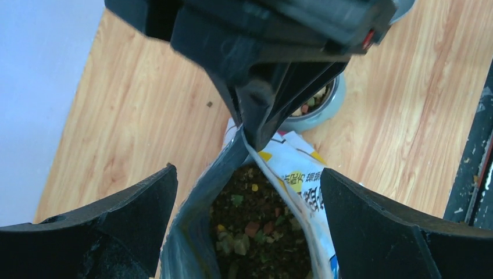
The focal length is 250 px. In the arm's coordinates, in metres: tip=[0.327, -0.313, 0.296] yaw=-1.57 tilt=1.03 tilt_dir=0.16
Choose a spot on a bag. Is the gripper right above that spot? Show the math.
Bag: at (290, 162)
Where the gripper would land: (291, 172)
Gap right in the image ≈ 0.019 m
Gap up in the image ≈ 0.008 m
Image right, in the arm's axes = (cos(yaw), sin(yaw)) = (cos(-1.57), sin(-1.57)) = (0.001, -1.000)
Image up, in the arm's axes = (-sin(yaw), cos(yaw)) = (1.000, 0.001)
Move = gap right × image right + gap up × image up = 0.019 × (0.001, -1.000) + 0.008 × (1.000, 0.001) = (0.008, -0.019) m
Target = tip + move = (0.327, -0.313) + (0.008, -0.019) = (0.335, -0.332) m
Distance to move = √(0.008² + (-0.019)²) = 0.021 m
Lined up (within 0.02 m)? 0.021 ≥ 0.02, so no
